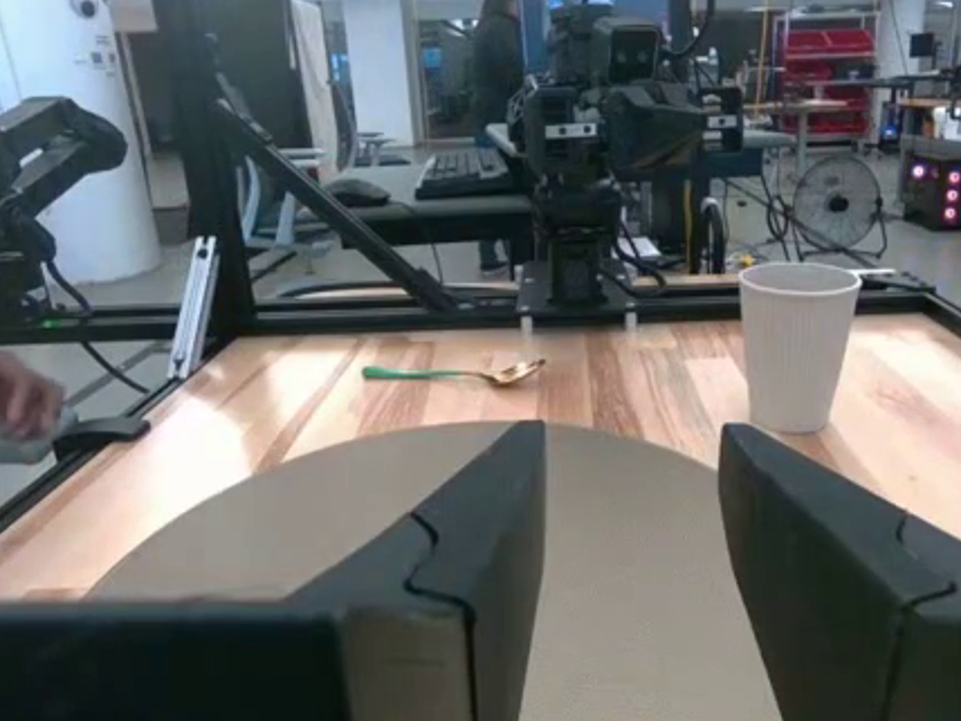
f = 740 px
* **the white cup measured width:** 0.07 m
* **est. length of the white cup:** 0.12 m
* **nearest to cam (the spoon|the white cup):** the white cup
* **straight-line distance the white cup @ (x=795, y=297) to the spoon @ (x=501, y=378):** 0.27 m
